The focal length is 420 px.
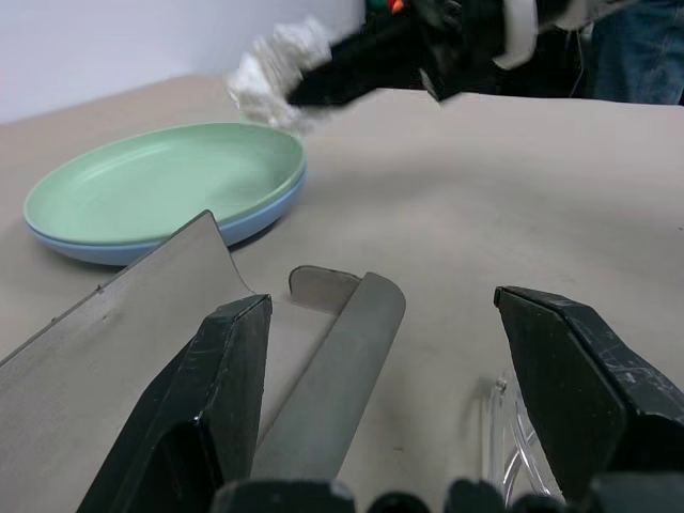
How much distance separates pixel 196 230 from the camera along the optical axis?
0.190 meters

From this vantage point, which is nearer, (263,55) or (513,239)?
(263,55)

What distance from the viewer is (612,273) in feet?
0.728

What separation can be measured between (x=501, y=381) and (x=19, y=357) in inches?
6.73

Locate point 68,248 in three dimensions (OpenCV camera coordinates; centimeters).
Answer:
(-15.4, -0.8, 23.6)

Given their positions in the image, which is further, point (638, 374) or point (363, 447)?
point (363, 447)

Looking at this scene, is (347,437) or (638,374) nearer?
(638,374)

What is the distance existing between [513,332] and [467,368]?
0.089 metres

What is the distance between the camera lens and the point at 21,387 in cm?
12.9

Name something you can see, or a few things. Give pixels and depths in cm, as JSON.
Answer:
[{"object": "light blue plate", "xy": [249, 223], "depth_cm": 25.5}]

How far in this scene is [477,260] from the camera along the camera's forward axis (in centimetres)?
23.8

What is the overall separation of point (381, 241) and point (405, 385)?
11.0 centimetres

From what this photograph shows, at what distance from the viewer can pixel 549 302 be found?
79 millimetres

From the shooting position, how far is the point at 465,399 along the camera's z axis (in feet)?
0.540

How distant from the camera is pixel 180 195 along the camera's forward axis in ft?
1.044

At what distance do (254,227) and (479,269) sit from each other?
0.443 feet

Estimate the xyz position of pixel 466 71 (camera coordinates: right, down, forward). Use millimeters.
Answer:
(59, -90, 196)

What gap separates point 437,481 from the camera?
0.139m
